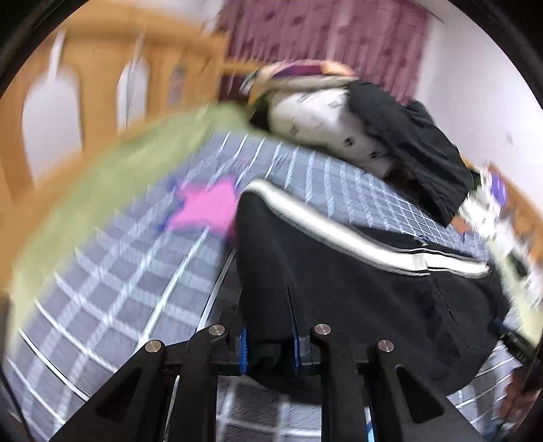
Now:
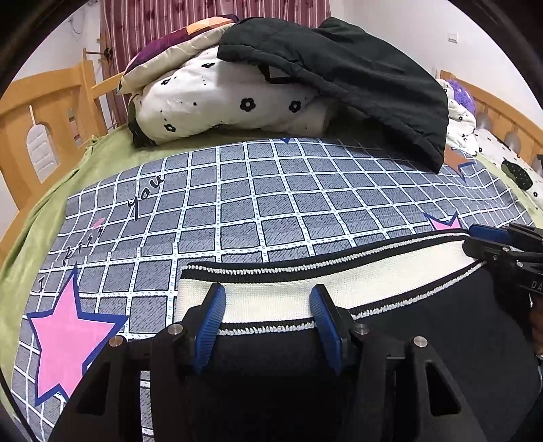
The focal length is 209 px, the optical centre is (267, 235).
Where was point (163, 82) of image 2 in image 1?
[298, 99]
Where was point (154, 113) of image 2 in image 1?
[288, 117]
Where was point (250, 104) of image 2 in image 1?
[350, 143]
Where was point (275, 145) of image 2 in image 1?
[357, 173]
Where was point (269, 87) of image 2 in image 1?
[365, 136]
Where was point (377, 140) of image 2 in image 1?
[414, 195]
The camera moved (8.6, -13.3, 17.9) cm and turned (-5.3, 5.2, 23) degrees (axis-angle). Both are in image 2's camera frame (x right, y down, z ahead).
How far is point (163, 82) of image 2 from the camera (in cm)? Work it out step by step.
Same point in image 1: (298, 99)
Lens distortion: too large to triangulate
Depth by eye ≈ 30.0 cm
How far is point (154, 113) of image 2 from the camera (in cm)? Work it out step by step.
Same point in image 1: (288, 117)
Lens distortion: too large to triangulate
Depth by eye ≈ 31.8 cm
